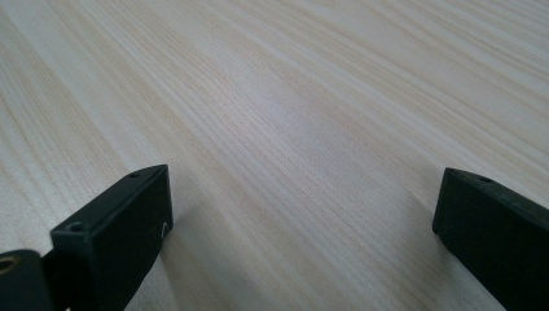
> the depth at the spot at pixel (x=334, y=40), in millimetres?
140 millimetres.
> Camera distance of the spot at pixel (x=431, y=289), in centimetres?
8.8 centimetres.
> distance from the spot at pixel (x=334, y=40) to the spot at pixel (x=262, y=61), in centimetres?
3.9 centimetres.
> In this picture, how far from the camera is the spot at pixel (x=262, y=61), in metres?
0.134 metres.
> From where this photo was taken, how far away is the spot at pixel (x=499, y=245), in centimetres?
6.6 centimetres.
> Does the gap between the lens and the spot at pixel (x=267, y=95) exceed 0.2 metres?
No.
